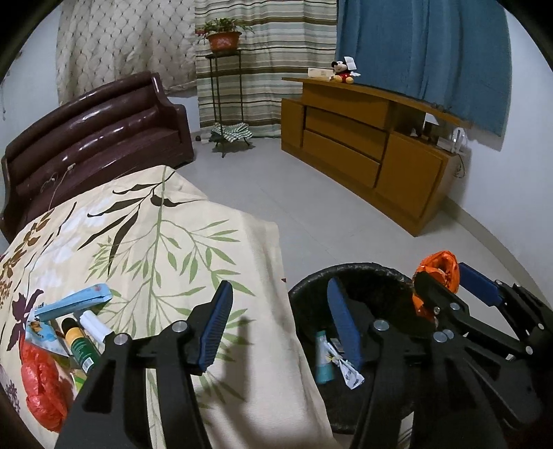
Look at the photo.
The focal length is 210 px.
I want to know how far the surface at column 130, row 94 is from the camera. Use meters.
It's roughly 1.32 m from the lens.
Who is nearer to the camera, the surface at column 203, row 143 or the surface at column 134, row 143?
Should be the surface at column 134, row 143.
Does the surface at column 336, row 210 fall at a range of less than 2.3 m from the camera?
Yes
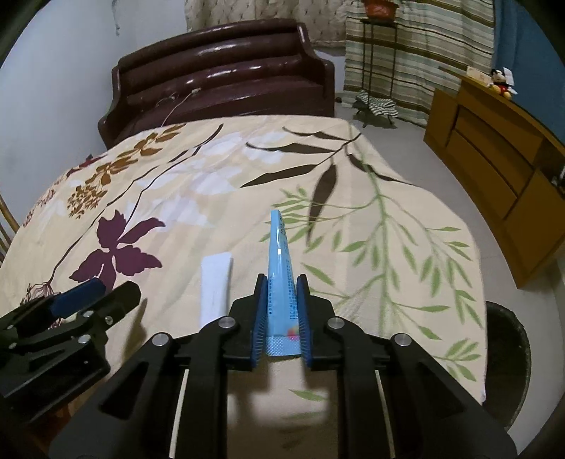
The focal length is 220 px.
I want to know how far the surface at column 366, row 197 is from the camera. Use meters.
It's roughly 0.19 m from the lens.
Who is nearer to the camera, the surface at column 362, row 195 or the surface at column 131, row 107?
Should be the surface at column 362, row 195.
Does the surface at column 239, row 337 fall at a range of less than 0.03 m from the camera?
No
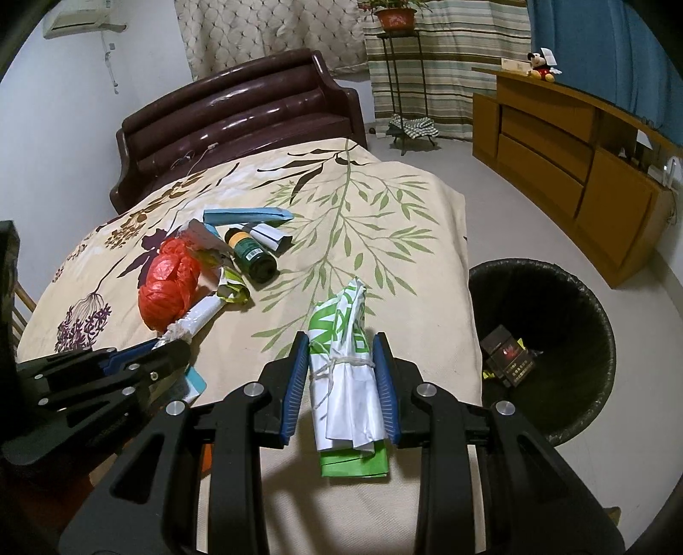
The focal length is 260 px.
I want to know how far the surface at column 347, row 500 is from the camera. Use meters.
It's roughly 0.09 m from the lens.
Who is nearer to the camera, the surface at column 260, row 343 or the surface at column 518, row 165?
Should be the surface at column 260, row 343.
Does the surface at column 206, row 235 fall at a range of less than 0.37 m from the camera?
Yes
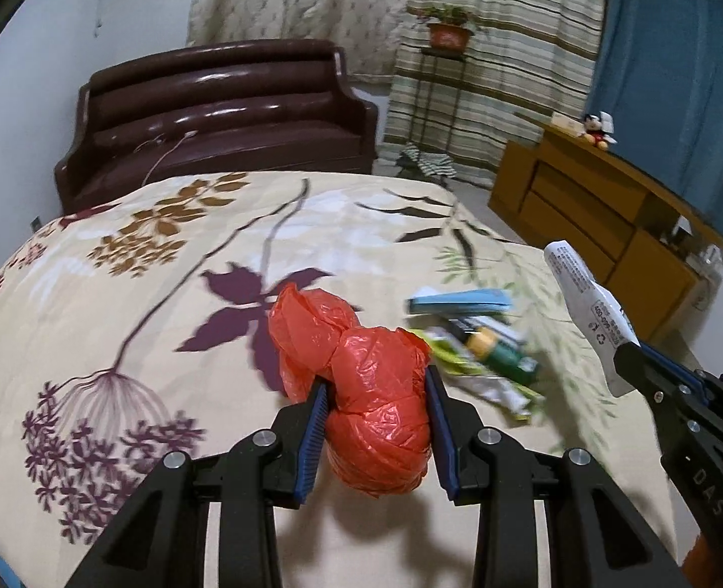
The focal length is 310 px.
I want to know how far the surface at column 563, row 344 is from the camera. Use meters.
It's roughly 0.22 m from the lens.
Who is nearer to the camera, the surface at column 390, row 125 or the surface at column 323, row 65?
Should be the surface at column 323, row 65.
Does the surface at column 380, row 230 fall at a range of less than 0.46 m from the camera?
Yes
